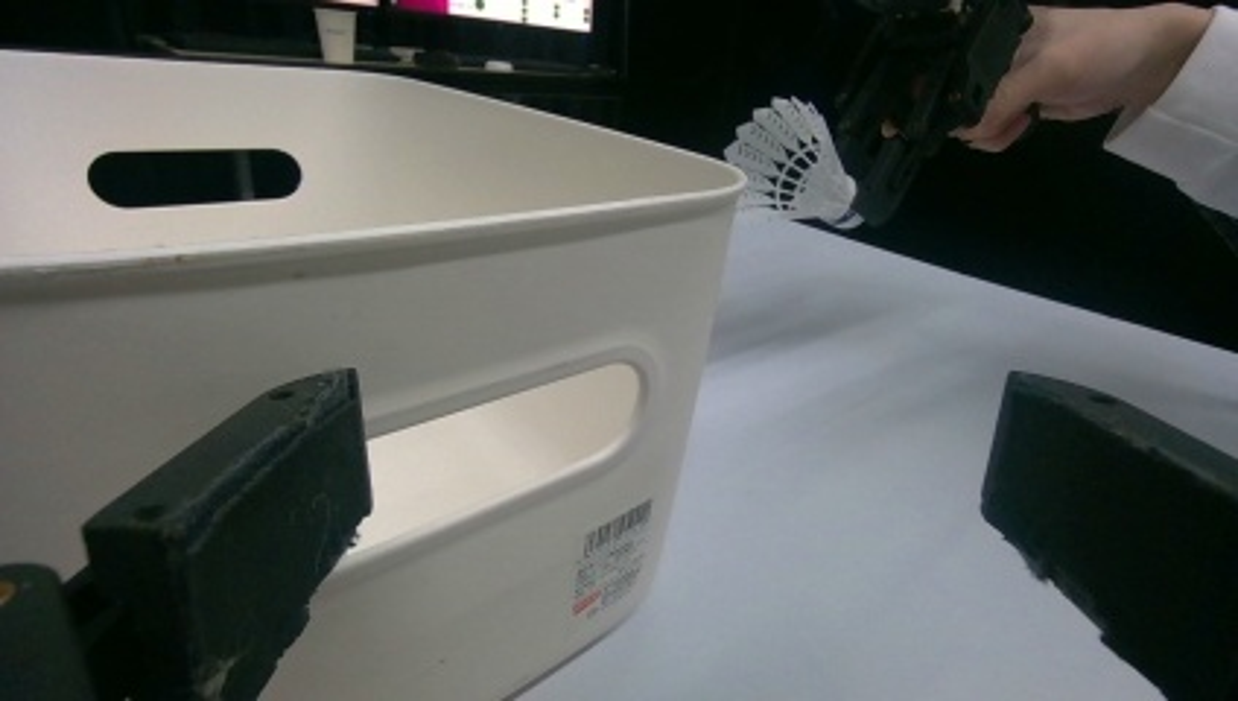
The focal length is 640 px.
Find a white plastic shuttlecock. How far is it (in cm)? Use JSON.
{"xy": [801, 185], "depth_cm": 31.4}
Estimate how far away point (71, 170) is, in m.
0.268
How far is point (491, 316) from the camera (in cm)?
12.1
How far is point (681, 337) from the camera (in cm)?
16.7
